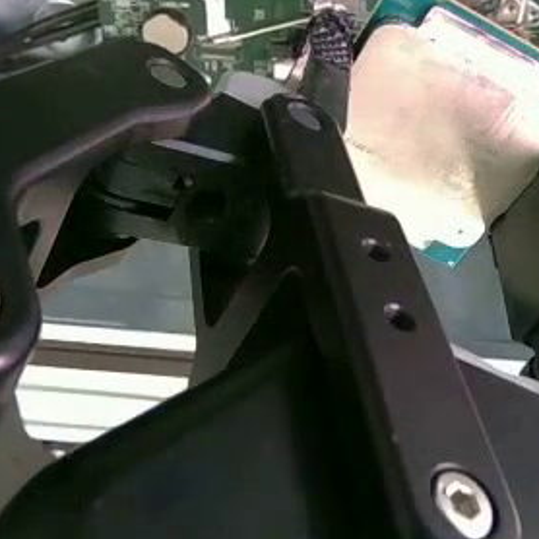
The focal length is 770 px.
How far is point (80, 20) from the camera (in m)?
0.35
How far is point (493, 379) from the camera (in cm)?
8.6
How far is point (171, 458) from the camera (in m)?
0.06
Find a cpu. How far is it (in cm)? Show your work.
Pixel: (452, 134)
Edges: (350, 73), (530, 180)
Apparent size = sqrt((530 - 350)^2 + (180 - 73)^2) = 209 px
Physical size: about 4.0 cm
Distance from the camera = focal length * physical size / apparent size = 770 * 4.0 / 209 = 14.7 cm
